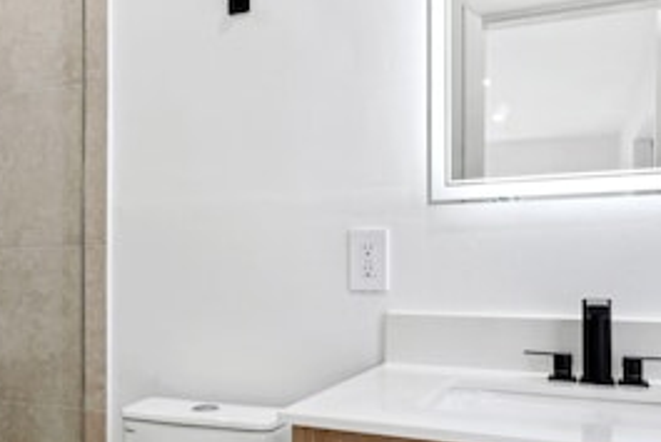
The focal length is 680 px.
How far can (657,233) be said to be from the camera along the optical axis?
50.8 inches

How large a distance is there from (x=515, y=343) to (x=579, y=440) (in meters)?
0.48

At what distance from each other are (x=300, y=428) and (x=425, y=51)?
0.84 meters

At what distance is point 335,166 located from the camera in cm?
151

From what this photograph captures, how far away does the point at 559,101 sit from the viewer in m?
1.39

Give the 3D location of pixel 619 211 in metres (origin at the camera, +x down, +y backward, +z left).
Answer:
(-0.02, -1.32, -0.54)

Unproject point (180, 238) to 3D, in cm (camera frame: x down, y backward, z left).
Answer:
(4, -165, 37)

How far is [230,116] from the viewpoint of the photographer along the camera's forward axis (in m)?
1.61

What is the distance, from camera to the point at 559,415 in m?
1.17

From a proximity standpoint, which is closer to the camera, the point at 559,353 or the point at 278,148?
the point at 559,353

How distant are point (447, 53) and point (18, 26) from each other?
1.01m

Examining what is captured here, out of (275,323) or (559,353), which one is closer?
(559,353)

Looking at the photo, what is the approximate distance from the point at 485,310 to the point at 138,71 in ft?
3.38

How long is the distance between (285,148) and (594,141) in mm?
642

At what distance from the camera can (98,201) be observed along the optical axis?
172 cm

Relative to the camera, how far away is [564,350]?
1.30 m

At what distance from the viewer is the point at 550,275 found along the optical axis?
1345 millimetres

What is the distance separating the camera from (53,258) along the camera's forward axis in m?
1.64

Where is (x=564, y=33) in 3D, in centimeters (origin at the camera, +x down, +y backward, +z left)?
(-37, -139, -46)

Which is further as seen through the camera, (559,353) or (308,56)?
(308,56)

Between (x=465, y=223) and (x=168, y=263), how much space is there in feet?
2.38
